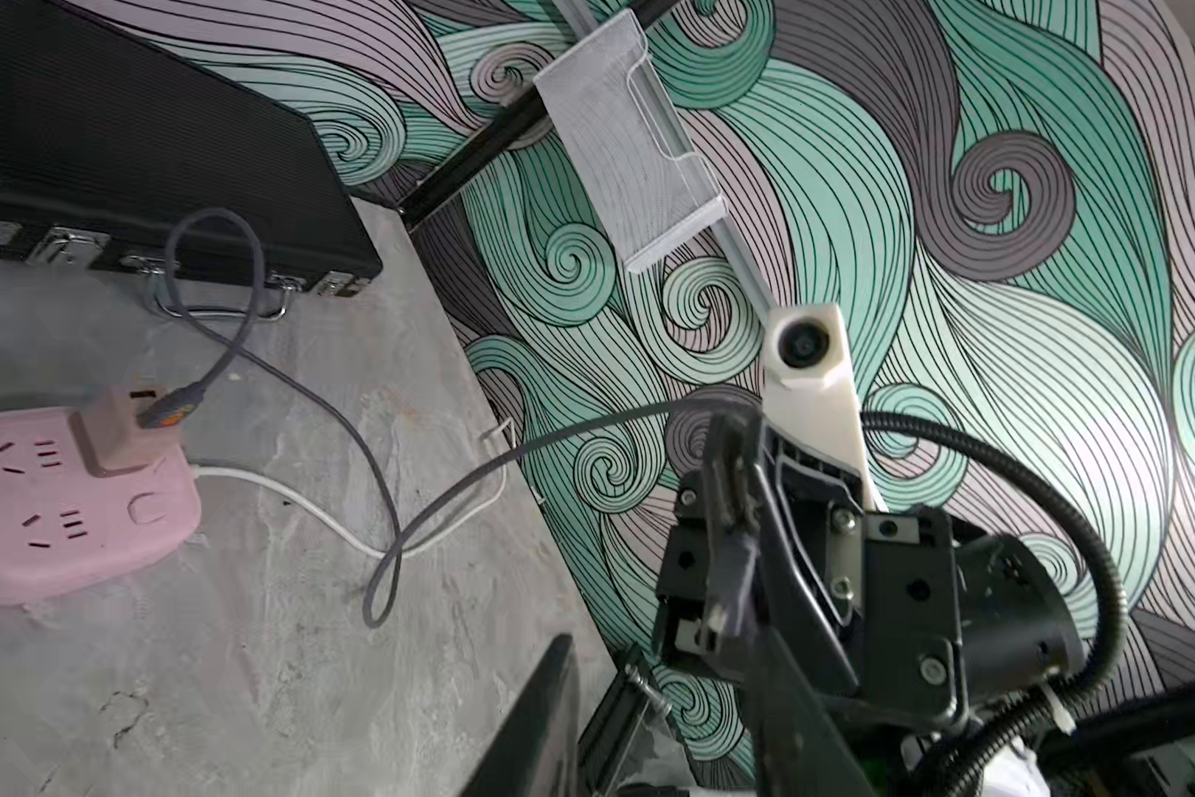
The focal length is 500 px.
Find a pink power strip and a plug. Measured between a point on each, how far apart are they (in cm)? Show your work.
Pink power strip: pixel (110, 528), depth ≈ 29.0 cm
Plug: pixel (120, 444), depth ≈ 28.5 cm
Offset in the image plane ≈ 4.8 cm
Depth offset = 29.0 - 28.5 = 0.5 cm
Straight-line distance = √(offset in the image plane² + depth offset²) = √(4.8² + 0.5²) = 4.8 cm
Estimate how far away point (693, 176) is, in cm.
62.4
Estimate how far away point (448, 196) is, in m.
0.795
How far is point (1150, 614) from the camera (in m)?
0.577
